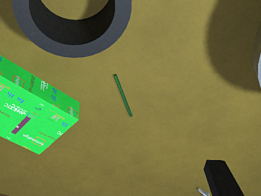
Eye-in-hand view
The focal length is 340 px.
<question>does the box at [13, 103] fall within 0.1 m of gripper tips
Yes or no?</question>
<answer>no</answer>
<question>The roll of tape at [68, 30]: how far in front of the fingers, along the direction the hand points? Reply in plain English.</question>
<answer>Roughly 0.248 m.</answer>
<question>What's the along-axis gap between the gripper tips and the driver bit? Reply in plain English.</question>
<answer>About 0.272 m, forward only.</answer>
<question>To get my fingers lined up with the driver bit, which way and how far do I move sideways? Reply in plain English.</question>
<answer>Roughly 0.052 m to the right.</answer>
